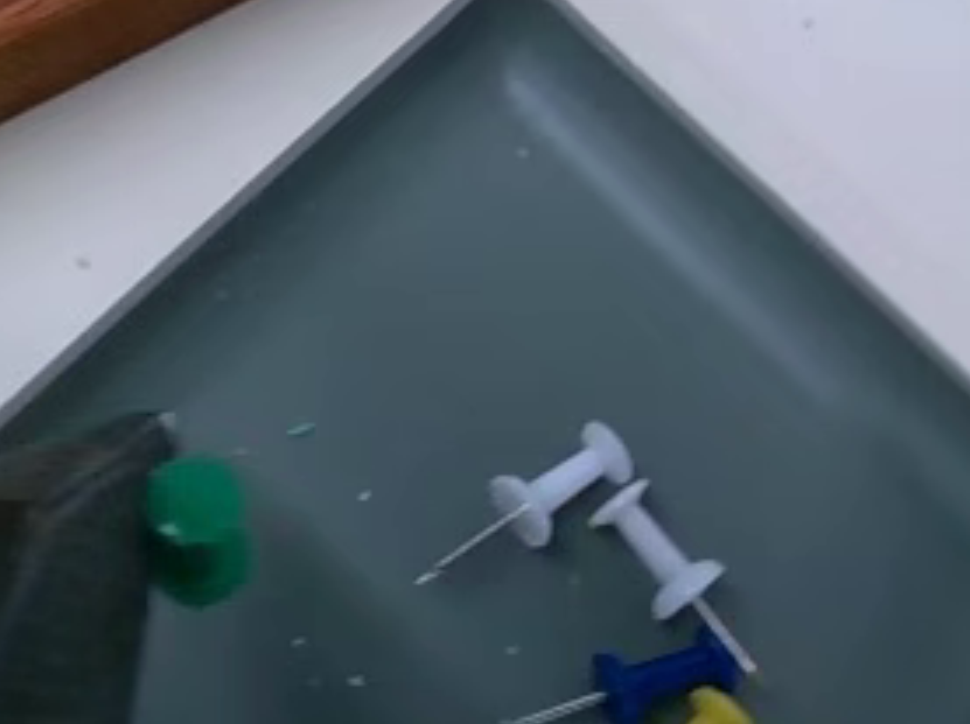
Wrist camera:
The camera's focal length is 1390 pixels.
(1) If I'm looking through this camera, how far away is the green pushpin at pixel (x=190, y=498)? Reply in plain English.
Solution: Approximately 9.8 centimetres.
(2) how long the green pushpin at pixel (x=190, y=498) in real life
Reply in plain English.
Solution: 1.1 centimetres or so.
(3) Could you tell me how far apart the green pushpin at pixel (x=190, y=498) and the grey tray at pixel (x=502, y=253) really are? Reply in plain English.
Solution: It comes to 6.0 centimetres.
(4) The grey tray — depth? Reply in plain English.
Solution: Estimated at 15.0 centimetres.
